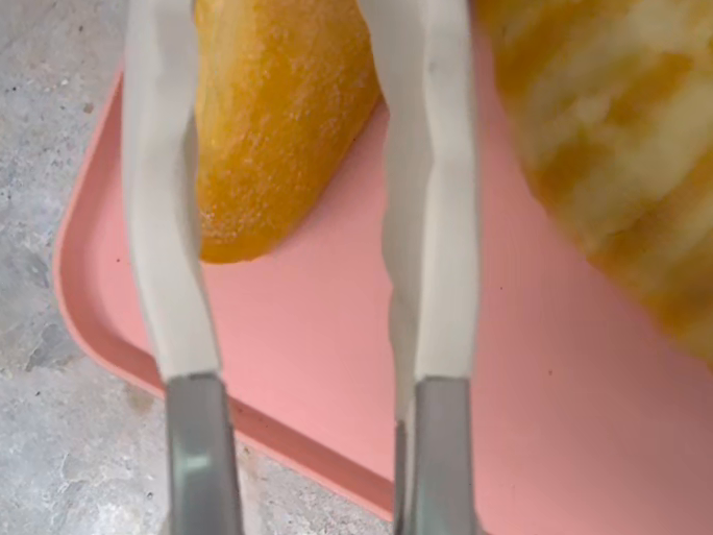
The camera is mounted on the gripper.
<question>Checking: how far is point (673, 131) from my camera right now? Answer in centimeters.</question>
<answer>About 16.8 centimeters</answer>
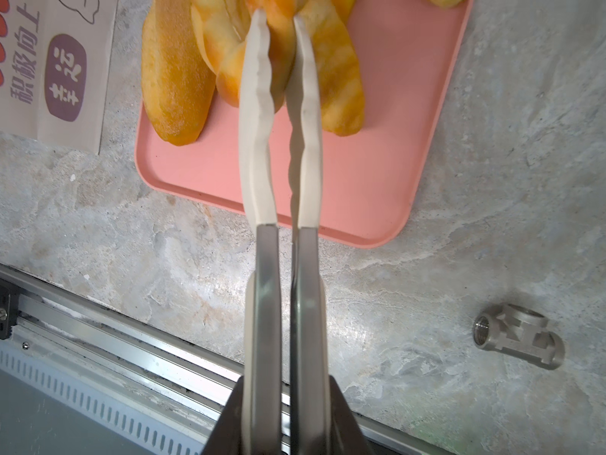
<question>Checking: how far is point (387, 38) from my camera right now? Answer in centimeters.</question>
<answer>About 22.1 centimeters</answer>
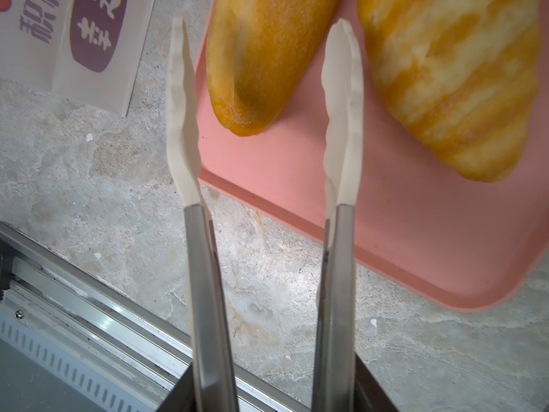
<question>Checking: how far is point (449, 121) from my camera right now? Answer in centimeters.</question>
<answer>About 12.5 centimeters</answer>
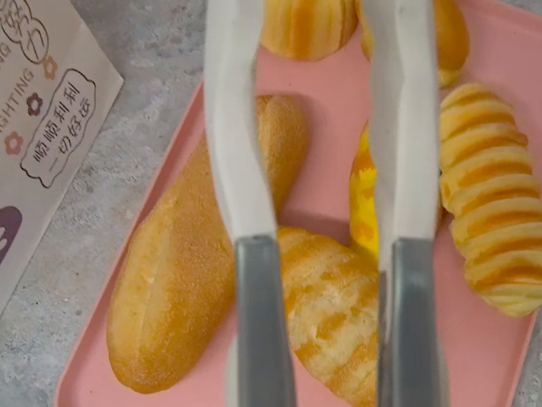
<question>Checking: how far is point (325, 133) from my camera right now? Answer in centimeters.</question>
<answer>About 37.9 centimeters</answer>
